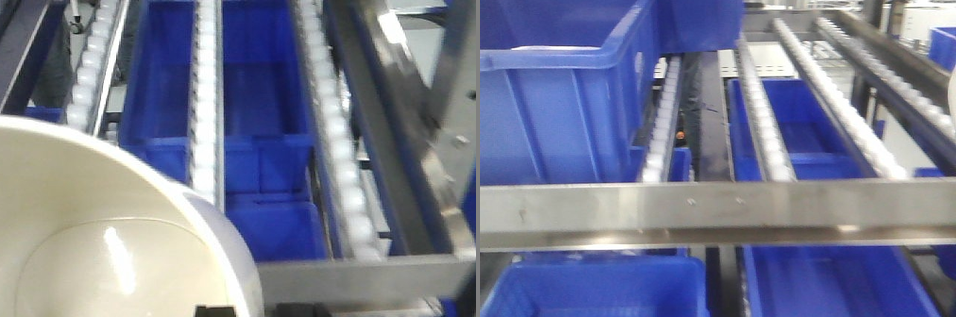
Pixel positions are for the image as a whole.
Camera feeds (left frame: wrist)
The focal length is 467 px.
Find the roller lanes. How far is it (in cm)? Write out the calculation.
Position in the image: (204, 103)
Endpoints: (191, 106), (223, 106)
Span in the image = 223 − 191 = 32 px
Real span ≈ 3.8 cm
Depth = focal length × real span ÷ span in the image = 467 × 3.8 ÷ 32 = 55.5 cm
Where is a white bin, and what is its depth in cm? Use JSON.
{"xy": [81, 312], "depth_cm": 17.5}
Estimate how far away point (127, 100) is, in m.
0.877
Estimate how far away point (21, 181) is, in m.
0.143
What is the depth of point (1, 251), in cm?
16.1
